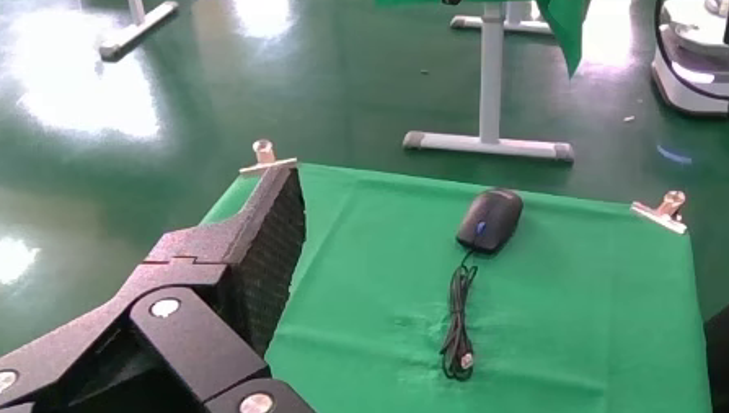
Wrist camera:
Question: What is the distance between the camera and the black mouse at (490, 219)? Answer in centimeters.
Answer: 85.5 cm

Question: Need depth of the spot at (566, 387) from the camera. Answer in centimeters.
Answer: 68.4 cm

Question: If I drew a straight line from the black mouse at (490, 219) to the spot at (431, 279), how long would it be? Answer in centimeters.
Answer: 11.1 cm

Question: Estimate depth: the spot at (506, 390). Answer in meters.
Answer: 0.686 m

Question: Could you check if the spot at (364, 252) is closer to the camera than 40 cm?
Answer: No

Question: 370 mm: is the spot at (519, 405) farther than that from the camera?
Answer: Yes

